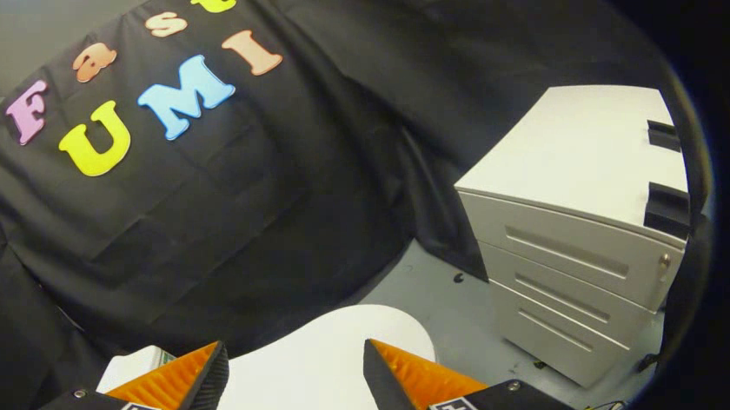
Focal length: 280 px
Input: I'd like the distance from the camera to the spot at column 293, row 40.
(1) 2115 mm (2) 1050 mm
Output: 2
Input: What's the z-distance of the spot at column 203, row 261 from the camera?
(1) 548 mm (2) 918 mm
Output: 2
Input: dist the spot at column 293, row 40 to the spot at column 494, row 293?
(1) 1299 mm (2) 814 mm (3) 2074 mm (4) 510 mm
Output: 1
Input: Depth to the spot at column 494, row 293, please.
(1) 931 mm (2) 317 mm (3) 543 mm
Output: 3
